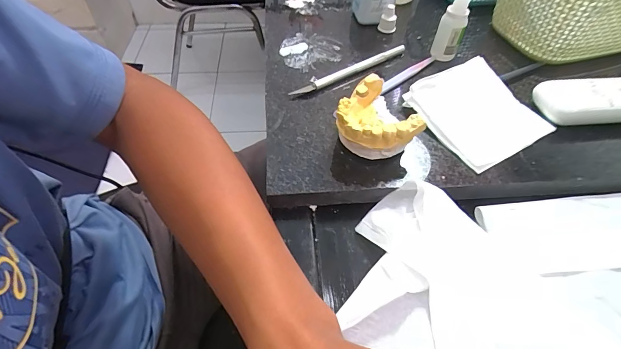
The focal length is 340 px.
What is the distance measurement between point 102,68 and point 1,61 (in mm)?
51

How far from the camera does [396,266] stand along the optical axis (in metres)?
0.224

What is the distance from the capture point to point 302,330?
16.0 centimetres

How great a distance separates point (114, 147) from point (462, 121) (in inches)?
12.36

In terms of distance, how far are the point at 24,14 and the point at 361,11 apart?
0.318 m

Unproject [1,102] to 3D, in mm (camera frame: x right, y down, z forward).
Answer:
(-186, -44, 204)

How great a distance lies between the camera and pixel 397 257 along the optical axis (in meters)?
0.228

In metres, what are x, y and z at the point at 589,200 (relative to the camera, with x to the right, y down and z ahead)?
(0.219, 0.021, 0.266)

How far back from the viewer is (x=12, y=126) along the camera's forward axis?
8.92 inches

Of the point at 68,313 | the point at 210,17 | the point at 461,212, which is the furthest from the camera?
the point at 210,17

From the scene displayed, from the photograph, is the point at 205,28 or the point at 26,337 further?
the point at 205,28

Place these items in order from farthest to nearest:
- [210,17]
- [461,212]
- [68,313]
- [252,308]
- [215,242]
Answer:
1. [210,17]
2. [68,313]
3. [461,212]
4. [215,242]
5. [252,308]

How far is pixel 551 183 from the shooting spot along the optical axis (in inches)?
10.21

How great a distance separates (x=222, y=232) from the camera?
0.621 ft

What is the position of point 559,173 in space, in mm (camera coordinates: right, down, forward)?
(193, -1, 263)

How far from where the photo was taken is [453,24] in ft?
1.042

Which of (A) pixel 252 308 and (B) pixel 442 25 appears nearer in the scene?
(A) pixel 252 308

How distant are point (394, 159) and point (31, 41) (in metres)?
0.247

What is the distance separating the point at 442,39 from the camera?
348mm

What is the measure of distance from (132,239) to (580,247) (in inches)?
17.60

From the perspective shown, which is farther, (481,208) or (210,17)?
(210,17)

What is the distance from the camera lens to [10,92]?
20.0cm

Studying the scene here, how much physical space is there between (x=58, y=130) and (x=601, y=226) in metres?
0.400
